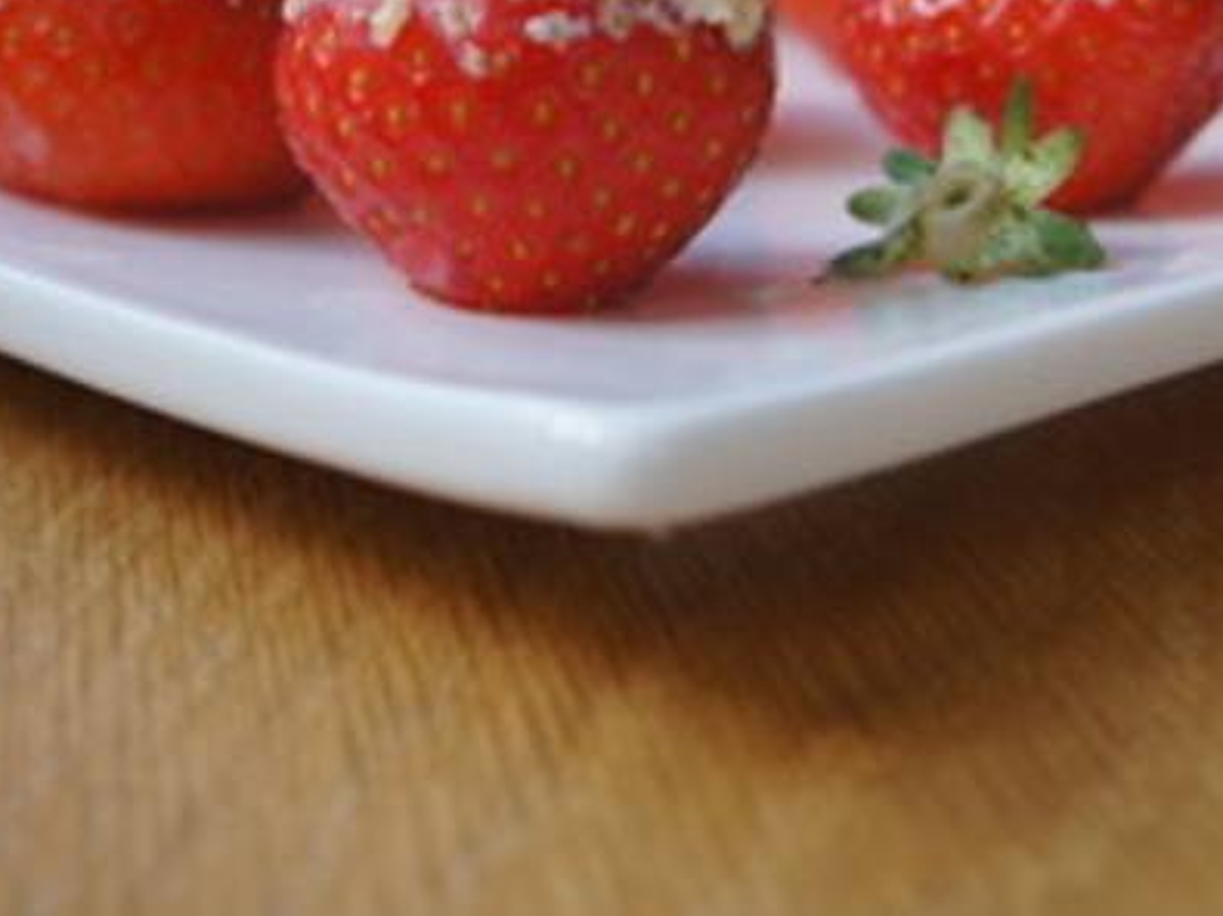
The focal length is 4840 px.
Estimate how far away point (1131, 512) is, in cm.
34.1
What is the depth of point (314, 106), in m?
0.352
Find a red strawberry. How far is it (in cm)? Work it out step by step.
Location: (527, 97)
Edge pixels: (280, 103), (769, 91)
Size in pixels = √((769 − 280)² + (103 − 91)²) = 489 px
Physical size ≈ 3.5 cm
Distance from the camera = focal length × physical size / size in pixels = 4840 × 3.5 / 489 = 34.6 cm
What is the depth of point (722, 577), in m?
0.328
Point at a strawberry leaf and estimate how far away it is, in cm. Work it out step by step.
Location: (973, 202)
Edge pixels: (828, 264), (1082, 159)
Size in pixels = √((1082 − 828)² + (264 − 159)²) = 275 px
Physical size ≈ 2.0 cm
Distance from the camera = focal length × physical size / size in pixels = 4840 × 2.0 / 275 = 35.2 cm
